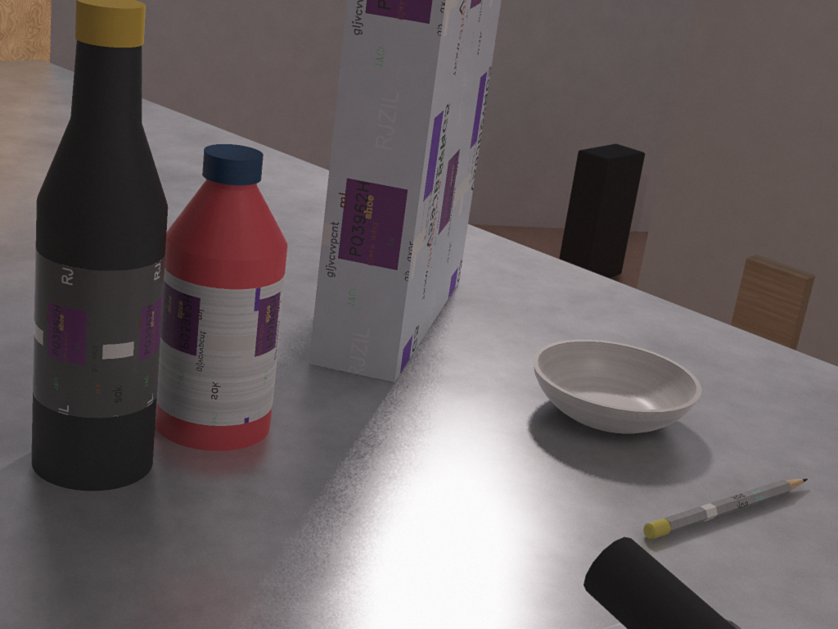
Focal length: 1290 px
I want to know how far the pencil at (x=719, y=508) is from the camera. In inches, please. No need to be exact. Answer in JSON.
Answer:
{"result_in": 27}
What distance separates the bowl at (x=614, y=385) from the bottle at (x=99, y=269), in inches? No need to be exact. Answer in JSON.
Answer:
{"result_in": 14}
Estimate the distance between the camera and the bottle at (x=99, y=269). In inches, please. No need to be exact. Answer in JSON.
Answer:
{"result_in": 23}
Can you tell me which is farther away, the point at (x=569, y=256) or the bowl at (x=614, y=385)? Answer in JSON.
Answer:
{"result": "point at (x=569, y=256)"}
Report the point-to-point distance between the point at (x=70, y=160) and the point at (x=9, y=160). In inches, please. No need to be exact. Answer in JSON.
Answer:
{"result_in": 23}
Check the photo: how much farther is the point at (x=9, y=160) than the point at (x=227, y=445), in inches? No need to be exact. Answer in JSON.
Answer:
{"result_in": 17}
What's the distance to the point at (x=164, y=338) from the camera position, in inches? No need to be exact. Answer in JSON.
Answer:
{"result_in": 26}
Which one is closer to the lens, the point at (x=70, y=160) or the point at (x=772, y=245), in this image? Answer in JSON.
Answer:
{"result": "point at (x=70, y=160)"}
